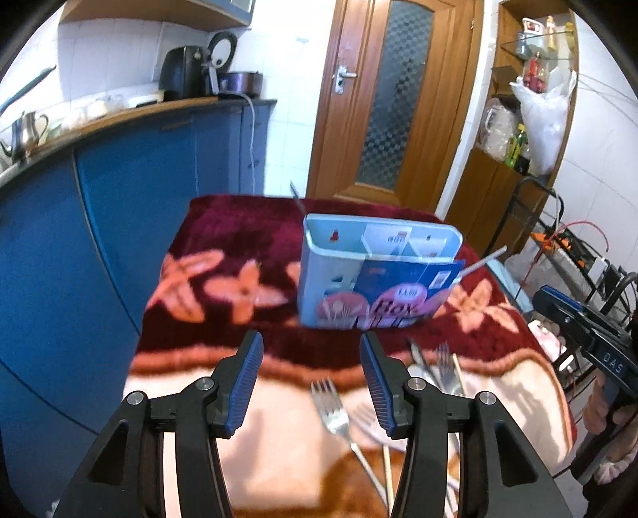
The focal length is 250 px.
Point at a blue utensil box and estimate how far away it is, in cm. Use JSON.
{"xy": [369, 272], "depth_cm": 21.4}
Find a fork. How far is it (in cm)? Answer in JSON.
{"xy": [329, 405], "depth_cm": 19.9}
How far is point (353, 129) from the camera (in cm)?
124.1
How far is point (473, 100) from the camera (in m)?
0.948
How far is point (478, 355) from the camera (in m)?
0.256
